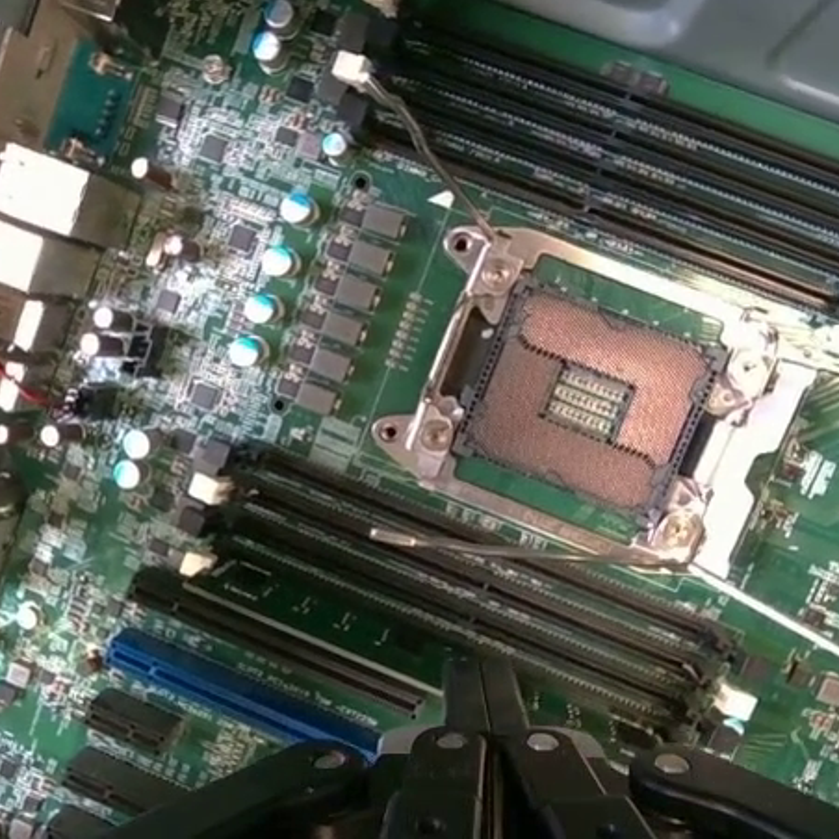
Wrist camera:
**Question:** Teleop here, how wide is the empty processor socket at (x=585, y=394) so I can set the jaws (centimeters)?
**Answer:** approx. 6 centimeters

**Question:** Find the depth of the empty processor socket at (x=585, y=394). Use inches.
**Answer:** approx. 8 inches

